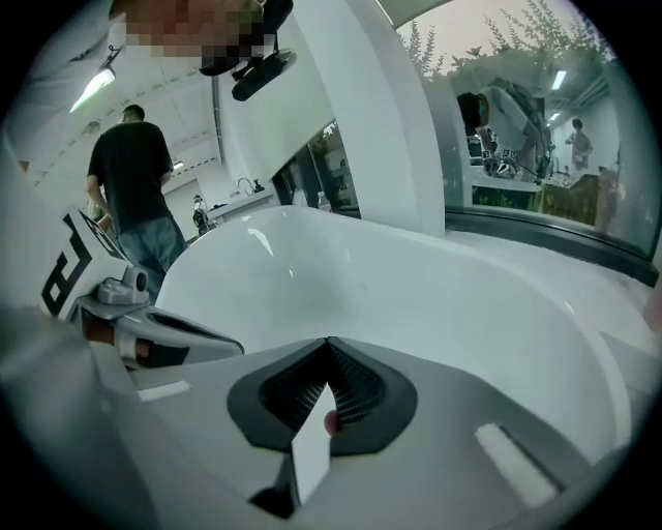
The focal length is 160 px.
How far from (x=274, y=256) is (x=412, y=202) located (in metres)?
0.717

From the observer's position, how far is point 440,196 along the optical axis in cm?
39.9

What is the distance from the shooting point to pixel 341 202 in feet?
3.942

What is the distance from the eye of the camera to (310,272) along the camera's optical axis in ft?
2.489

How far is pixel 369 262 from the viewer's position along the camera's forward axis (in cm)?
43.5

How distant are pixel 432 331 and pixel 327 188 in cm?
120.7

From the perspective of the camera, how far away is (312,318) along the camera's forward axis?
0.728 meters

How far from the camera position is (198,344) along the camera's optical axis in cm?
8.7

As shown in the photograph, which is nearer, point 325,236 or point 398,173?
point 398,173

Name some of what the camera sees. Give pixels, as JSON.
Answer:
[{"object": "black shirt", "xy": [129, 171]}]

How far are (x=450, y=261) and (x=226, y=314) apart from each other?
944 mm

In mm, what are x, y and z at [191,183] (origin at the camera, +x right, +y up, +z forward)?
(-4294, 2471, 3629)

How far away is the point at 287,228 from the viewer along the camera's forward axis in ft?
2.635

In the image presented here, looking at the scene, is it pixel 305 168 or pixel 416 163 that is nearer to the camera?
pixel 416 163

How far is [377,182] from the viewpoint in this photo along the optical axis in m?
0.383

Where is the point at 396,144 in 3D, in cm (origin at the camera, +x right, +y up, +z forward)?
(14.7, 26.3, 28.3)

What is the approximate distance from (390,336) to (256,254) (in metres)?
0.764

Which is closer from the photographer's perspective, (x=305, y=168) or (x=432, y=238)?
(x=432, y=238)
